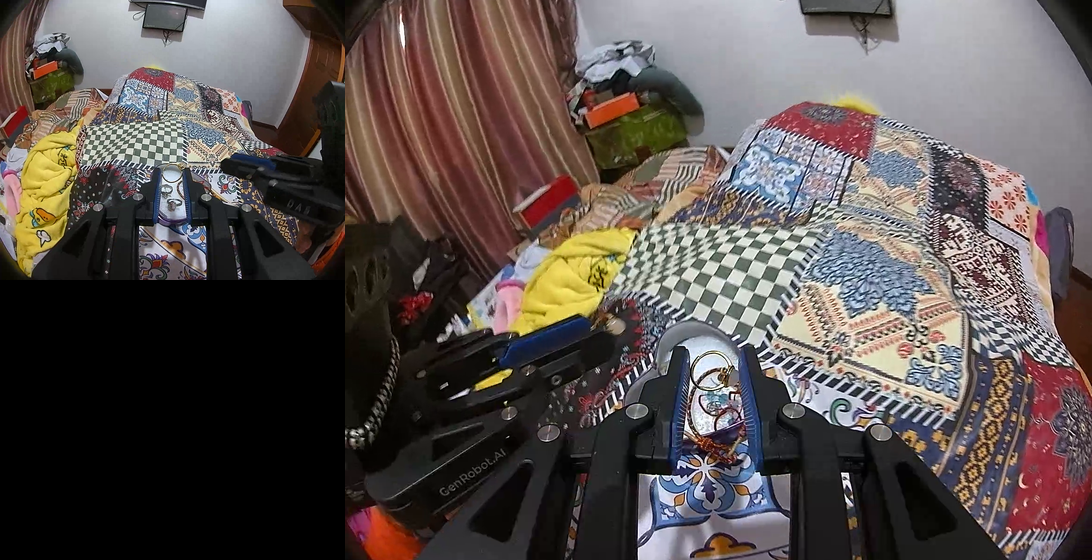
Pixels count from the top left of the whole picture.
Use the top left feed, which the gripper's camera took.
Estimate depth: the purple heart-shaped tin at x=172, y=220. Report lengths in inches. Estimated at 6.1 inches.
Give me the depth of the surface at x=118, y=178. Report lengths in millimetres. That's 218 millimetres.
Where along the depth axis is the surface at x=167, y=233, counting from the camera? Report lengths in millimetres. Somewhere near 158 millimetres.
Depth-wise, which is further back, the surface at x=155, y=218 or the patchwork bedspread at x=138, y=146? The patchwork bedspread at x=138, y=146, I'd say.
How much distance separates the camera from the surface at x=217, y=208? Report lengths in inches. 2.7 inches.
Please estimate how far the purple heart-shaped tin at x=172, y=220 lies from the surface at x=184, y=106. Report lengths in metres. approx 0.521 metres
